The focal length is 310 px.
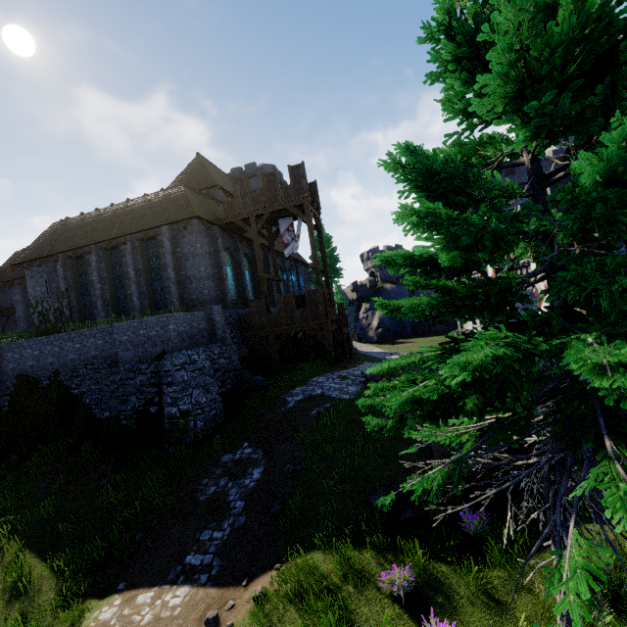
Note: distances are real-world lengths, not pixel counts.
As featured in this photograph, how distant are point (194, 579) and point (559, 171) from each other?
36.9 ft

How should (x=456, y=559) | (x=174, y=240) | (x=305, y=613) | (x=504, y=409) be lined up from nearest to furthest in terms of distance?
1. (x=504, y=409)
2. (x=305, y=613)
3. (x=456, y=559)
4. (x=174, y=240)

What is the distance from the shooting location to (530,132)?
3.51m

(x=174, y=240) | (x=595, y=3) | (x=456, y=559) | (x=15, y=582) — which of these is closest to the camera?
(x=595, y=3)

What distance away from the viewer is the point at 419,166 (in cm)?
354

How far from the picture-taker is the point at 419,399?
401cm

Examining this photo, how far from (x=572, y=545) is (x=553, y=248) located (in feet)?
11.1

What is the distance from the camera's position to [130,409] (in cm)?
1544

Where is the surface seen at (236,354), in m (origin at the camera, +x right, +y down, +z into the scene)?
(-4.75, 2.51, 19.36)

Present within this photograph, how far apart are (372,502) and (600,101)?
878 centimetres

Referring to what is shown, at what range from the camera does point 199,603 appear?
287 inches

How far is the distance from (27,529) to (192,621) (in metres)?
7.79

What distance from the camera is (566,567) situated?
96.3 inches

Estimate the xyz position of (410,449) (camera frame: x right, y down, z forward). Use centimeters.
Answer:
(183, 254, 588)

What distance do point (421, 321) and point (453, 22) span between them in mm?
55574

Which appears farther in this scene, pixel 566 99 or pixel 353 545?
pixel 353 545

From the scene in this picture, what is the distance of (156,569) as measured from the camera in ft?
27.9

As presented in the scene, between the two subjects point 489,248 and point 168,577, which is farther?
point 168,577

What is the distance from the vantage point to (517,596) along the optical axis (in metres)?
5.84

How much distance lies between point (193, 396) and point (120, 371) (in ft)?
15.3

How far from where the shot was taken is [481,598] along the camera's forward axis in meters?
5.94

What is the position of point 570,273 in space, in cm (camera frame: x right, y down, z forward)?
(247, -38, 302)

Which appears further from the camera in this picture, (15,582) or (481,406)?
(15,582)
